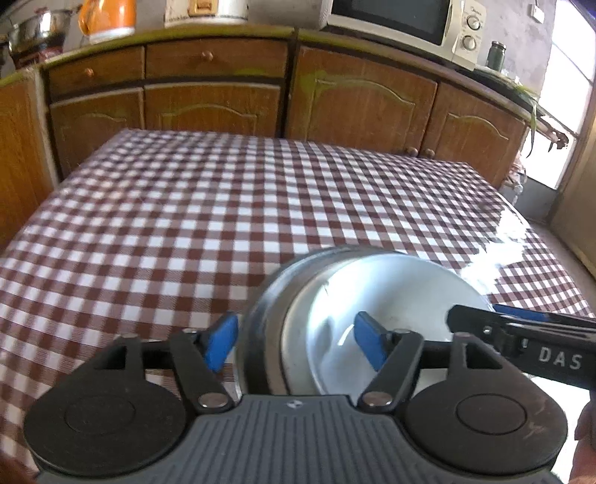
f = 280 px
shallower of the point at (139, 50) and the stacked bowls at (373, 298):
stacked bowls at (373, 298)
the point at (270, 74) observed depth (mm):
558
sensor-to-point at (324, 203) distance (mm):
352
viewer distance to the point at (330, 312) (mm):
150
